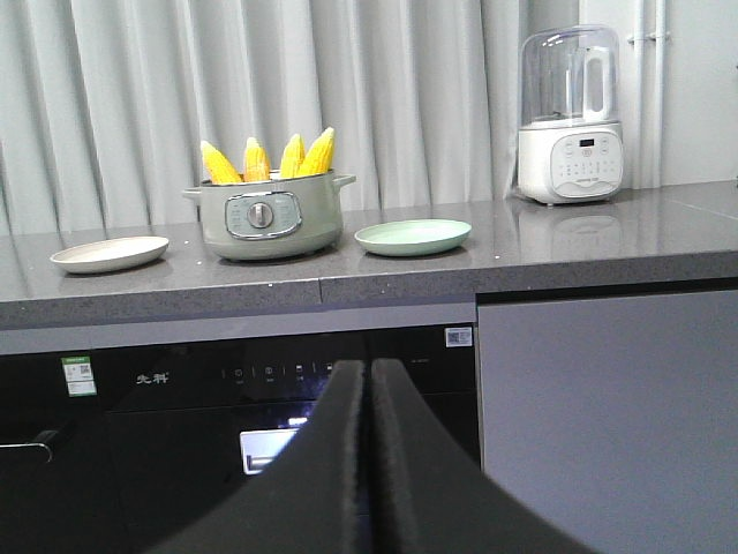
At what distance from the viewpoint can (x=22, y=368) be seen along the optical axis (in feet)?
2.984

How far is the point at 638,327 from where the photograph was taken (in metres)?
0.845

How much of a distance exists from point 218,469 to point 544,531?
97.1cm

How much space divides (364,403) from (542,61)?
53.04 inches

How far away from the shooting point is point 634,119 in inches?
54.15

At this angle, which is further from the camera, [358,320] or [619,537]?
[619,537]

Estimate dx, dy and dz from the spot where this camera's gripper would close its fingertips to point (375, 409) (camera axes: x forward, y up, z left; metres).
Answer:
(-0.021, 0.004, -0.001)

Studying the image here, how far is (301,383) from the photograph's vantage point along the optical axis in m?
0.901

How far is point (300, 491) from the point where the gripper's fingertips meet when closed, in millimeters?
50

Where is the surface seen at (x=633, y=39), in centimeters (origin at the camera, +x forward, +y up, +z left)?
(133.2, 50.6, -60.8)

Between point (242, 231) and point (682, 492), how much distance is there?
2.666 ft

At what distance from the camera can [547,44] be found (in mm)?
1249

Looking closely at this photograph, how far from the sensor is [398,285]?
840mm

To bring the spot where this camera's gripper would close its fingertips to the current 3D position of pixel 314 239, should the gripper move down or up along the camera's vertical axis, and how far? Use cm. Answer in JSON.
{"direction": "up", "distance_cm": 6.3}

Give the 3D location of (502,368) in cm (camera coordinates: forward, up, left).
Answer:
(87.5, -16.8, -20.2)

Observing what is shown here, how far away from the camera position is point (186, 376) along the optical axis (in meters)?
0.903

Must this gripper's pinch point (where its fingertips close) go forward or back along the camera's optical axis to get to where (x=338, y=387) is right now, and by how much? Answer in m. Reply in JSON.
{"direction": "back", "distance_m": 0.018}

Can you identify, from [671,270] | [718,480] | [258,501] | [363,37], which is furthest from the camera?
[363,37]

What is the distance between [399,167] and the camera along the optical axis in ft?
4.779

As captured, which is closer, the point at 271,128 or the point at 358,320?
the point at 358,320

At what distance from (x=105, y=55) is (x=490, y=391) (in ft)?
3.953

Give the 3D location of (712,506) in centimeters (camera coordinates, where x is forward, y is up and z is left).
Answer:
(91.9, -39.5, -54.6)

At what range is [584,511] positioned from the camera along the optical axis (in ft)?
3.055

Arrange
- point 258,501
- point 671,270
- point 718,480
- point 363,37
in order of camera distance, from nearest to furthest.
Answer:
point 258,501
point 671,270
point 718,480
point 363,37

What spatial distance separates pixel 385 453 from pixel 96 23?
5.151 feet

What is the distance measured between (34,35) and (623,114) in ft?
4.689
